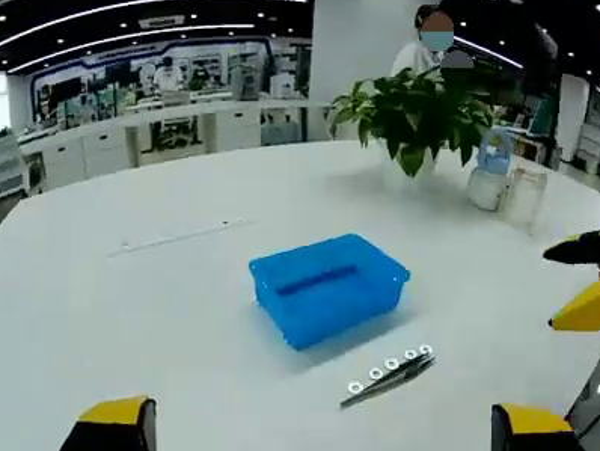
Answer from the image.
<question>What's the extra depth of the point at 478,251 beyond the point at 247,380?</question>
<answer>~316 mm.</answer>
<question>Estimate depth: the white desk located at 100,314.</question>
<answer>~439 mm.</answer>
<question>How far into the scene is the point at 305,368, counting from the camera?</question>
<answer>~354 mm.</answer>
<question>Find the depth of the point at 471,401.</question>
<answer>~281 mm.</answer>
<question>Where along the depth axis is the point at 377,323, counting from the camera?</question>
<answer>~431 mm.</answer>
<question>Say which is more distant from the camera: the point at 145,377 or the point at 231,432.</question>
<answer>The point at 145,377.</answer>
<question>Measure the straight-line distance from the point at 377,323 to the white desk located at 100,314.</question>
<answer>~448 mm.</answer>
